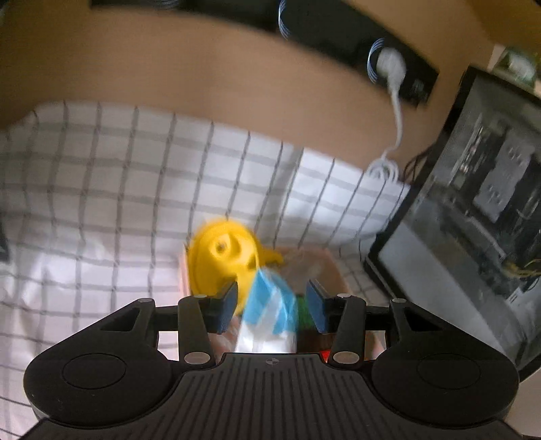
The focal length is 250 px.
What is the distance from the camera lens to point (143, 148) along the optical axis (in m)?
0.271

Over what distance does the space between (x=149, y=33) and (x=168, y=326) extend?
0.943 ft

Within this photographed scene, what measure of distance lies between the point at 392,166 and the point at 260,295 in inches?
12.43

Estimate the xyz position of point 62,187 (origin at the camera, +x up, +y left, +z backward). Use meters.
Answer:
(0.046, 0.268, -0.238)

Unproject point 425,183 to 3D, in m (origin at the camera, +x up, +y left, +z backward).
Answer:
(0.065, -0.257, -0.365)

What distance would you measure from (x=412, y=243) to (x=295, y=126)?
0.276m

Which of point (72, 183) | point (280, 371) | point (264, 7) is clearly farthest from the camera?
point (72, 183)

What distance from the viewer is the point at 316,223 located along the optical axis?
412 millimetres

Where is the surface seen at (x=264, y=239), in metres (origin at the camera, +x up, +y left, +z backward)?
(-0.025, 0.012, -0.392)

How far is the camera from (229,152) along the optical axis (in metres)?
0.313

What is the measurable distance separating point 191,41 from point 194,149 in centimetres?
13.6

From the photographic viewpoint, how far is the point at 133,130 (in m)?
0.256

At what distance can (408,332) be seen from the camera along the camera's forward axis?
6.6cm

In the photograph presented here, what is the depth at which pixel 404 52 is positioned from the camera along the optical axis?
26.5 centimetres

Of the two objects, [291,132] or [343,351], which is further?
[291,132]

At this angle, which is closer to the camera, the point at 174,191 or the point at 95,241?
the point at 95,241

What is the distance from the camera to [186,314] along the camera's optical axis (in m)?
0.082

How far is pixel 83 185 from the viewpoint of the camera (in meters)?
0.252

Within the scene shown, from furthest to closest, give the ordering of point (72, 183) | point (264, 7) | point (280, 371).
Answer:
point (72, 183)
point (264, 7)
point (280, 371)

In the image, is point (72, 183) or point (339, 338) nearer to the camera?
point (339, 338)

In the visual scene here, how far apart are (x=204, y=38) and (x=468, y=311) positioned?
1.645 ft

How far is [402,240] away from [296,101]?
11.63 inches

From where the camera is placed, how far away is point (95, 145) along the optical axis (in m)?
0.243
